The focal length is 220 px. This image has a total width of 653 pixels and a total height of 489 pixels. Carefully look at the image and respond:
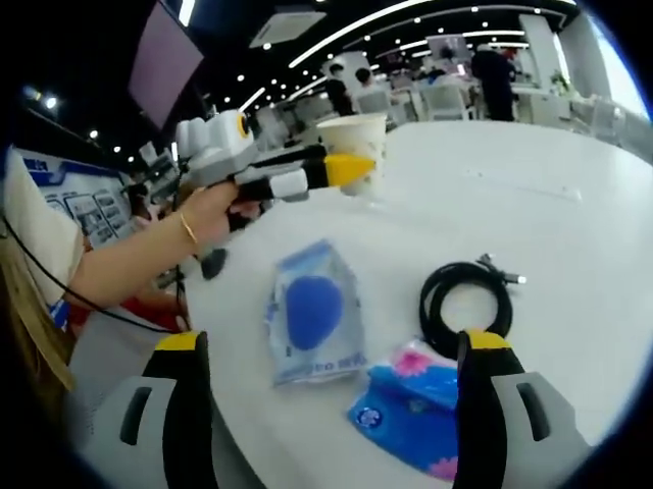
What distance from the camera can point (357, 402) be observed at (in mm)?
146

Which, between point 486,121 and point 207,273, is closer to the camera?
point 207,273

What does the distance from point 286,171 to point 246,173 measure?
0.134ft

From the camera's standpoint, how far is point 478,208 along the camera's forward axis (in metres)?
0.292

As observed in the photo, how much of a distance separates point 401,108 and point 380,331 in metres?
3.613

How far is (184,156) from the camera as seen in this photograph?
0.163 metres

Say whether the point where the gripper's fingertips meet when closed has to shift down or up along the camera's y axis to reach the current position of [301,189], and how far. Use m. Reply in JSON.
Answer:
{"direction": "up", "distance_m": 0.100}

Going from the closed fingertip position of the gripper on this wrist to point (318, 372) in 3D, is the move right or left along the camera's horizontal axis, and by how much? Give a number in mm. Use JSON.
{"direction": "left", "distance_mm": 23}

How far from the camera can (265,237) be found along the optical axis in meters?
0.493

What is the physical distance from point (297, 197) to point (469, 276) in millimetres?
202

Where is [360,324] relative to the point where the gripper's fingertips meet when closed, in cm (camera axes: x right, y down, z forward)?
(2.0, 3.3, 8.7)

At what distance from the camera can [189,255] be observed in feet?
0.652

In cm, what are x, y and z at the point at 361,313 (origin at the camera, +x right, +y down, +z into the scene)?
(3.3, 7.9, 22.4)

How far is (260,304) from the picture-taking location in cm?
31.6

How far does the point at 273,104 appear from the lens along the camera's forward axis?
13.695ft

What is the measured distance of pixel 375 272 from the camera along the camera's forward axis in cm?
28.1

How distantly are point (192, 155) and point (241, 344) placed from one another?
24.8 centimetres

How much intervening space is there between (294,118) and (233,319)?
16.846 feet

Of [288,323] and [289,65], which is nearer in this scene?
[288,323]

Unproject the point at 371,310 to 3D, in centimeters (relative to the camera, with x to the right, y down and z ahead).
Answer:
(4.6, 8.0, 23.6)

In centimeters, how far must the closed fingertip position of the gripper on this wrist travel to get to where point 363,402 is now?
8.8

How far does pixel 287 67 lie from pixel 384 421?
5.473 m

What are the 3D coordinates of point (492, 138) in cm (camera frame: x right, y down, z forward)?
(51.5, -32.8, 49.3)

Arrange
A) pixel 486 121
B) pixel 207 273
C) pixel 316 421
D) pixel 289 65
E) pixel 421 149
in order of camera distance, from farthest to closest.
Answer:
pixel 289 65
pixel 486 121
pixel 421 149
pixel 207 273
pixel 316 421

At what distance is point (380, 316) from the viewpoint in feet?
0.739

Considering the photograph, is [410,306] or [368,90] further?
[368,90]

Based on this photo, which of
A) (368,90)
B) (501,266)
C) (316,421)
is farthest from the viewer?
(368,90)
